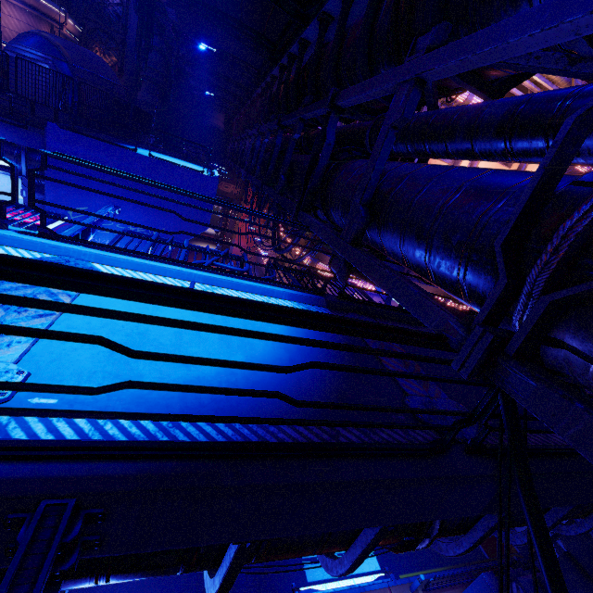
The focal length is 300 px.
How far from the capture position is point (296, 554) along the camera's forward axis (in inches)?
129

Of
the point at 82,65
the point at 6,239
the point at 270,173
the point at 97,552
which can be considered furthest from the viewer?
the point at 82,65

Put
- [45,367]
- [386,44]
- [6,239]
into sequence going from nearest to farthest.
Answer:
[45,367]
[6,239]
[386,44]

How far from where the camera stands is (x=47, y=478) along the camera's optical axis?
1.72m

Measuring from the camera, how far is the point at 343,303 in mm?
6172

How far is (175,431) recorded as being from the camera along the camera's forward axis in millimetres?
2428

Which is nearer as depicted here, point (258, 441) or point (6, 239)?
point (258, 441)

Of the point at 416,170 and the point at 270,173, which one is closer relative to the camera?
the point at 416,170

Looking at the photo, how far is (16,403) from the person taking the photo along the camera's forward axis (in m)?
2.21

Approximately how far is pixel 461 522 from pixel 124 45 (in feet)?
167

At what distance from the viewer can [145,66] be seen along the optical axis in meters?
10.4

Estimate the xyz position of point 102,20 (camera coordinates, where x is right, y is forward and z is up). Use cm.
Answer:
(-2201, 3362, 3126)

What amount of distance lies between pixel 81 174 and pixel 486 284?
17.3 ft

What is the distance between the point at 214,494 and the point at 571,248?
269cm

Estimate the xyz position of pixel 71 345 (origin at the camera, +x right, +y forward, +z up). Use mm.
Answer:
(-2208, 2914, -478)

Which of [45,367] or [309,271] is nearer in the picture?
[45,367]

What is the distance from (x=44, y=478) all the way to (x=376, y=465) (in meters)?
2.36

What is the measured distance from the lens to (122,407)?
2.47m

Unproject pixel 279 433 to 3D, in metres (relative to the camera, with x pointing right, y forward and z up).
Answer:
(-0.16, 2.75, -1.27)

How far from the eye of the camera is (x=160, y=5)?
17.9 metres

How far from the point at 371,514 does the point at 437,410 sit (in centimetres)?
111

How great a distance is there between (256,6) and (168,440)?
12.1 meters

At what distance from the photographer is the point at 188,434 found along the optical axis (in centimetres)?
244
